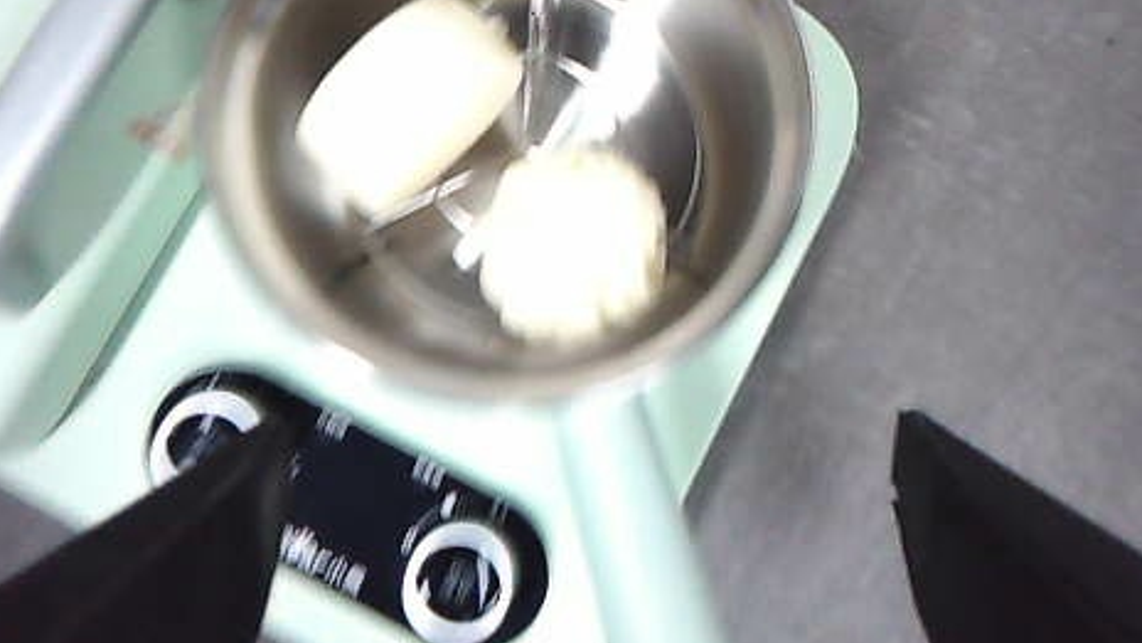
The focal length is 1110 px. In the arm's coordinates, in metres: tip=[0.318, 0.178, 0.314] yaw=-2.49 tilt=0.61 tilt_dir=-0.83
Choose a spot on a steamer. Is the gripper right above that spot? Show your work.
Steamer: at (513, 104)
Where the gripper would land: (625, 455)
Gap right in the picture ≈ -0.034 m
Gap up in the picture ≈ 0.096 m
Picture right, in the arm's axes = (cos(yaw), sin(yaw)) = (cos(-2.49), sin(-2.49)) = (-0.795, -0.606)
Picture up, in the arm's axes = (-sin(yaw), cos(yaw)) = (0.606, -0.795)
Move = gap right * picture right + gap up * picture up = -0.034 * (-0.795, -0.606) + 0.096 * (0.606, -0.795) = (0.085, -0.056) m
Goal = tip + move = (0.318, 0.178) + (0.085, -0.056) = (0.403, 0.122) m
Distance to move = sqrt(0.085^2 + (-0.056)^2) = 0.102 m
Lined up (within 0.02 m)? 0.102 >= 0.02, so no
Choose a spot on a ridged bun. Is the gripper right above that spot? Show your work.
Ridged bun: at (572, 245)
Where the gripper would land: (625, 455)
Gap right in the picture ≈ -0.015 m
Gap up in the picture ≈ 0.054 m
Picture right, in the arm's axes = (cos(yaw), sin(yaw)) = (cos(-2.49), sin(-2.49)) = (-0.795, -0.606)
Picture up, in the arm's axes = (-sin(yaw), cos(yaw)) = (0.606, -0.795)
Move = gap right * picture right + gap up * picture up = -0.015 * (-0.795, -0.606) + 0.054 * (0.606, -0.795) = (0.045, -0.034) m
Goal = tip + move = (0.318, 0.178) + (0.045, -0.034) = (0.363, 0.144) m
Distance to move = sqrt(0.045^2 + (-0.034)^2) = 0.056 m
Lined up (within 0.02 m)? 0.056 >= 0.02, so no
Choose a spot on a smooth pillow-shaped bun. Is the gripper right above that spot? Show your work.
Smooth pillow-shaped bun: at (409, 104)
Where the gripper would land: (625, 455)
Gap right in the picture ≈ -0.057 m
Gap up in the picture ≈ 0.088 m
Picture right, in the arm's axes = (cos(yaw), sin(yaw)) = (cos(-2.49), sin(-2.49)) = (-0.795, -0.606)
Picture up, in the arm's axes = (-sin(yaw), cos(yaw)) = (0.606, -0.795)
Move = gap right * picture right + gap up * picture up = -0.057 * (-0.795, -0.606) + 0.088 * (0.606, -0.795) = (0.099, -0.035) m
Goal = tip + move = (0.318, 0.178) + (0.099, -0.035) = (0.417, 0.143) m
Distance to move = sqrt(0.099^2 + (-0.035)^2) = 0.105 m
Lined up (within 0.02 m)? 0.105 >= 0.02, so no
